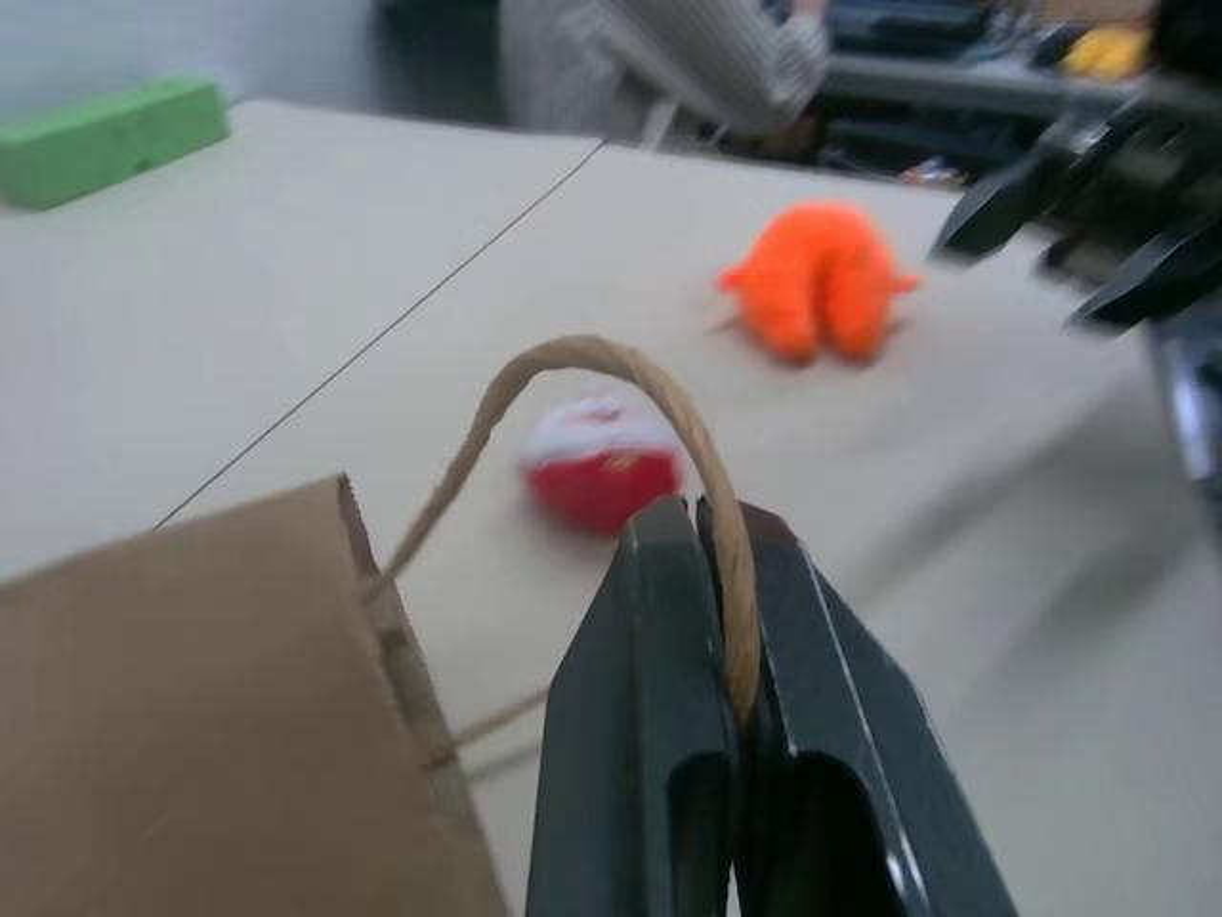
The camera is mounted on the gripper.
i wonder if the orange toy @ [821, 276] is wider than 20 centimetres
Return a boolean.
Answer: False
